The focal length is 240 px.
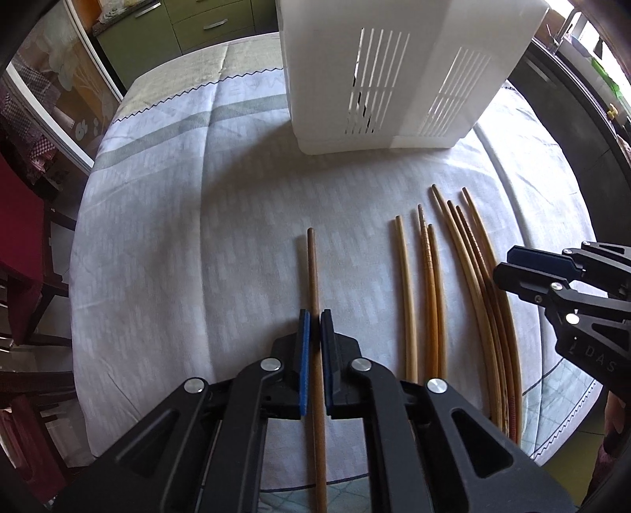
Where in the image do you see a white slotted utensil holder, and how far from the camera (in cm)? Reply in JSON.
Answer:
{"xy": [394, 79], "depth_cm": 9.5}

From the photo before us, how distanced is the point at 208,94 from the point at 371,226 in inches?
7.83

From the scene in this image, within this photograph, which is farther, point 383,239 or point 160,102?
point 160,102

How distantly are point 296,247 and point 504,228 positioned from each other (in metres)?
0.160

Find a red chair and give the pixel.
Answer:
(19, 236)

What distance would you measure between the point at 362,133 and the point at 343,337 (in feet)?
0.398

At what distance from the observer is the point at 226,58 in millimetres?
201

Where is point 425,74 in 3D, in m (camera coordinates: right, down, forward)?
(0.059, -0.096, 0.089)

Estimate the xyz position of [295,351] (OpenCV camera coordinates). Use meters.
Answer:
(-0.007, 0.036, 0.089)

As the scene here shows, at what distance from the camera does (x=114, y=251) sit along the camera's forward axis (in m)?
0.138

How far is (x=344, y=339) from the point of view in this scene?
0.097m

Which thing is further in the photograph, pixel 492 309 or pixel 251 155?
pixel 251 155

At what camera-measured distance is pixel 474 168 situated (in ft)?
0.520

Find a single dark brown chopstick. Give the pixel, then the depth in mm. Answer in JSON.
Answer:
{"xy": [313, 272], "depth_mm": 132}

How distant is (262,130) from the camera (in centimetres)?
16.3

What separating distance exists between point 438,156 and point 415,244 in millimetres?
81

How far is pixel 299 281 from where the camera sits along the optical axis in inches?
5.28

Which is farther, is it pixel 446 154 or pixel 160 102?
pixel 160 102

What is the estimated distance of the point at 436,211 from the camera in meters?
0.147

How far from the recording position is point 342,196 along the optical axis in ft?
0.486
